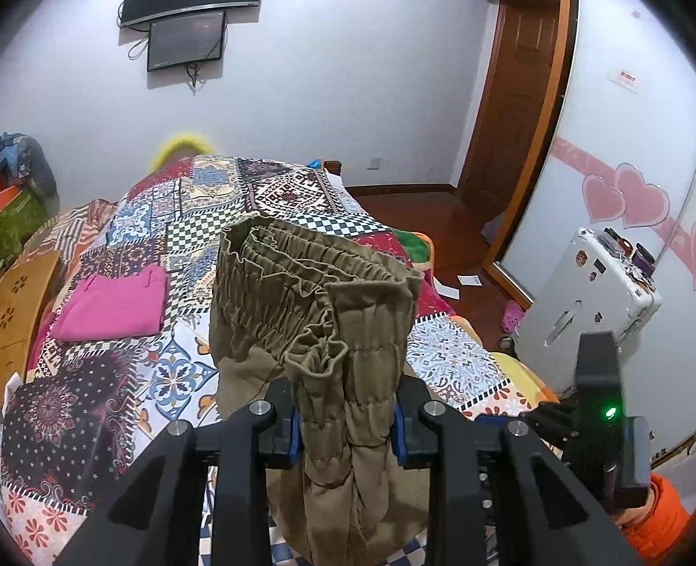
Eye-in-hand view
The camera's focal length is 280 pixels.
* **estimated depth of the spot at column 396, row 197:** 204.6 cm
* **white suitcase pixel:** column 587, row 306
